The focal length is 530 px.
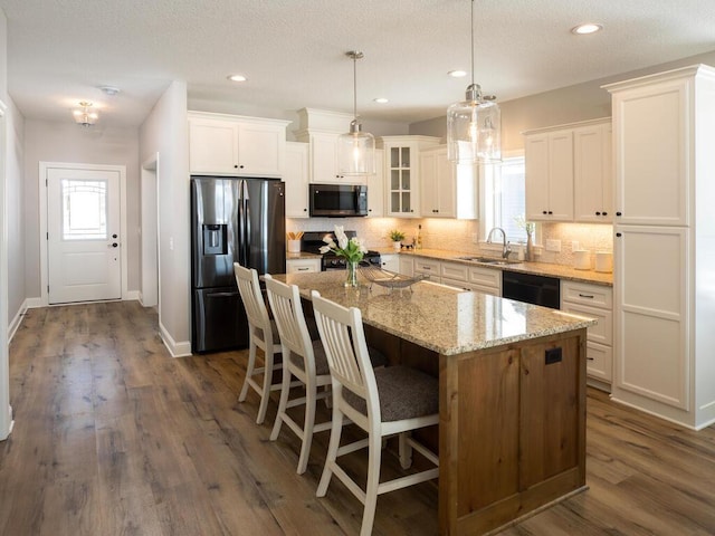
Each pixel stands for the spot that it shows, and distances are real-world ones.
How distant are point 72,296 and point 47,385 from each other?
382 centimetres

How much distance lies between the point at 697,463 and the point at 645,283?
1.19 meters

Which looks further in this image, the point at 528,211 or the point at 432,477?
the point at 528,211

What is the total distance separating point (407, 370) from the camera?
2.69 metres

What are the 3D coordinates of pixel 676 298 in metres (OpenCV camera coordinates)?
(2.05, 0.20, 3.40)

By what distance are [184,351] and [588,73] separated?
442cm

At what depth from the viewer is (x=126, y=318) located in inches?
264

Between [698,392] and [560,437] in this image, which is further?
[698,392]

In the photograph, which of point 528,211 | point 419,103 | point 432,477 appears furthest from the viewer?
point 419,103

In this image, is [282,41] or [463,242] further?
[463,242]

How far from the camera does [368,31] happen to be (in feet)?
11.6

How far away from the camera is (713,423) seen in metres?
3.46

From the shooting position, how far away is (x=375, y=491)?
2.22 metres

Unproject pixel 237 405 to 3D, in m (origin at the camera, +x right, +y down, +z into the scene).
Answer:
(-0.86, 0.98, 3.79)

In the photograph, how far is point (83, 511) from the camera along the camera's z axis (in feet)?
8.04

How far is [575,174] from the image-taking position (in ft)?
14.6

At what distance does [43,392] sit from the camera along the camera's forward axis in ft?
13.3

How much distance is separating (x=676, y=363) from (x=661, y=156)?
134 cm

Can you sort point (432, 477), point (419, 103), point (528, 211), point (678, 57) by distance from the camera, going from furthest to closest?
point (419, 103)
point (528, 211)
point (678, 57)
point (432, 477)

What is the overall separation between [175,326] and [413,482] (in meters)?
3.44

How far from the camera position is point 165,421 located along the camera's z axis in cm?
350

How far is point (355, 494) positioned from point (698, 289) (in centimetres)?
253

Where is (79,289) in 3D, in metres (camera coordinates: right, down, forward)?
(-4.00, 0.31, 7.66)
